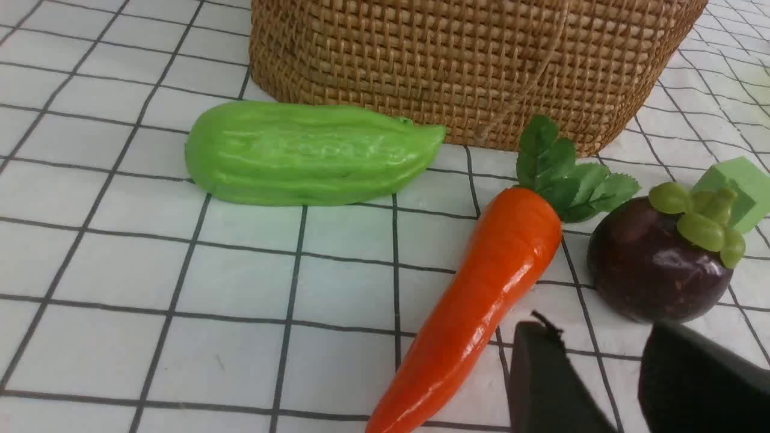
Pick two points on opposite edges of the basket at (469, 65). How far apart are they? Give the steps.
Physical size ≈ 24.9 cm
Edge pixels: (253, 78), (657, 78)
Size in pixels = 657 − 253 = 404 px
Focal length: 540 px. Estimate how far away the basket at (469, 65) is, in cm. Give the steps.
Depth = focal length × physical size / size in pixels = 540 × 24.9 / 404 = 33.3 cm
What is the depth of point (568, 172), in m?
0.278
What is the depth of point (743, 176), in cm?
33.0
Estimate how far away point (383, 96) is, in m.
0.319
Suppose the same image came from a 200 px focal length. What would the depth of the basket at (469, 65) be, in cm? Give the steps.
Depth = focal length × physical size / size in pixels = 200 × 24.9 / 404 = 12.3 cm
